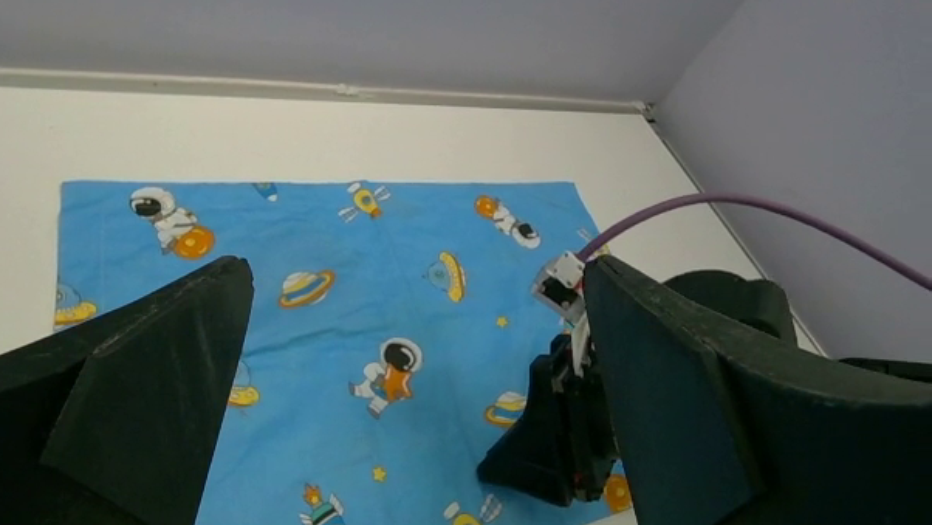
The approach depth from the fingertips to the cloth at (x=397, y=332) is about 15.8 centimeters.
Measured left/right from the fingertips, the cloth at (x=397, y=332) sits 3.2 centimeters left.
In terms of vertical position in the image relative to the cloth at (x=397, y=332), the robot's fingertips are further up.
